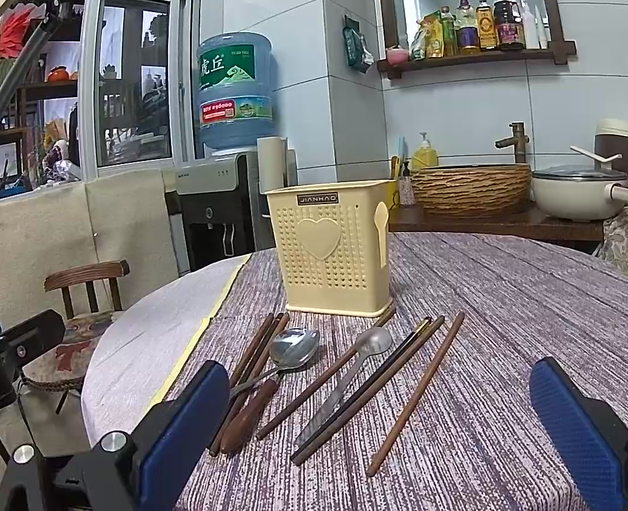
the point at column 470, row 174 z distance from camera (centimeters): 90.7
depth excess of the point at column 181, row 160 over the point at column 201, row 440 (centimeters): 119.3
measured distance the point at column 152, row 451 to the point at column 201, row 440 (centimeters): 2.2
